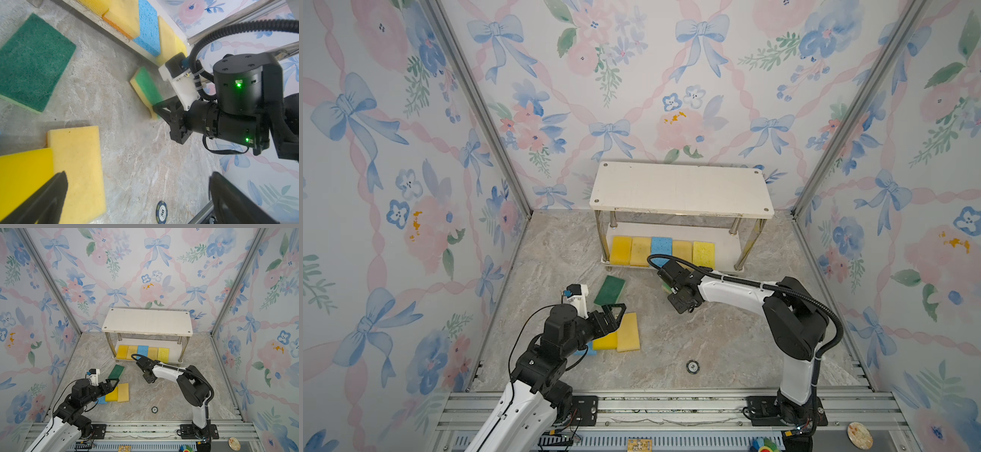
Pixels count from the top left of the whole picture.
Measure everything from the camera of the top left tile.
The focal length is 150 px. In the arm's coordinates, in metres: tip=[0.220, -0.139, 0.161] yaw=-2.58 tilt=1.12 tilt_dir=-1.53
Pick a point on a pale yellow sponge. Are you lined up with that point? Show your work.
Pale yellow sponge: at (78, 166)
Spot straight below the gripper: (48, 175)
Offset right in the image ~ 0.028 m
Offset up in the image ~ 0.011 m
Image right, in the arm's axes = (cos(yaw), sin(yaw)) = (cos(-2.58), sin(-2.58)) = (-0.846, -0.533)
Image up, in the arm's axes = (-sin(yaw), cos(yaw)) = (0.533, -0.846)
Move = offset right * image right + offset up * image up = 0.028 * (-0.846, -0.533) + 0.011 * (0.533, -0.846) = (-0.018, -0.024) m
Target = tip + move = (0.220, -0.139) + (-0.018, -0.024) = (0.202, -0.163) m
Distance to move = sqrt((-0.018)**2 + (-0.024)**2) = 0.030 m
Lined up (within 0.02 m)? 0.030 >= 0.02, so no
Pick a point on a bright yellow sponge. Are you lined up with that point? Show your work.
Bright yellow sponge: at (2, 181)
Spot straight below the gripper: (48, 175)
Offset right in the image ~ -0.051 m
Offset up in the image ~ -0.002 m
Image right, in the arm's axes = (cos(yaw), sin(yaw)) = (cos(-2.58), sin(-2.58)) = (-0.846, -0.533)
Image up, in the arm's axes = (-sin(yaw), cos(yaw)) = (0.533, -0.846)
Move = offset right * image right + offset up * image up = -0.051 * (-0.846, -0.533) + (-0.002) * (0.533, -0.846) = (0.042, 0.029) m
Target = tip + move = (0.220, -0.139) + (0.042, 0.029) = (0.262, -0.110) m
Distance to move = sqrt(0.042**2 + 0.029**2) = 0.051 m
Lined up (within 0.02 m)? 0.051 >= 0.02, so no
